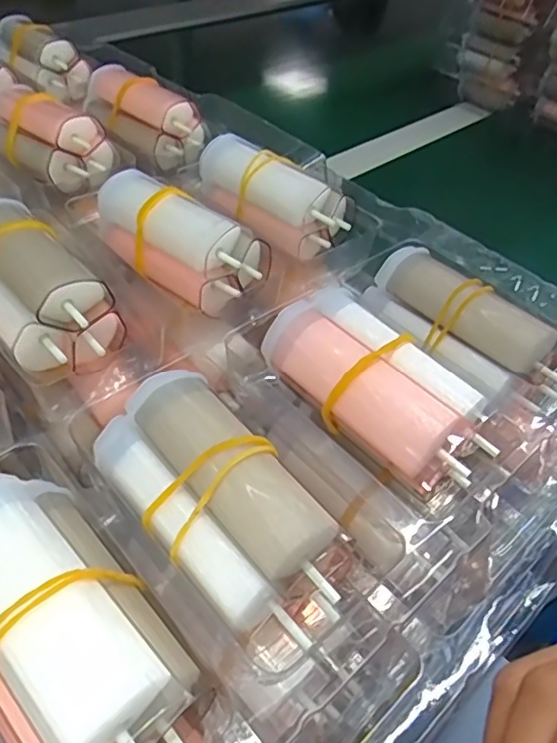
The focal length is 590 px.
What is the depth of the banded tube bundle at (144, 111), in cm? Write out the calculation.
Edges: (89, 80), (199, 154)
True size ≈ 6.6 cm
Size in the image = sqrt((199 - 89)^2 + (154 - 80)^2) = 133 px
Depth = focal length * true size / size in the image = 590 * 6.6 / 133 = 29.3 cm
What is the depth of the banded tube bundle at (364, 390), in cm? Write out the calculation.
Edges: (272, 321), (469, 482)
True size ≈ 7.3 cm
Size in the image = sqrt((469 - 272)^2 + (482 - 321)^2) = 254 px
Depth = focal length * true size / size in the image = 590 * 7.3 / 254 = 17.0 cm
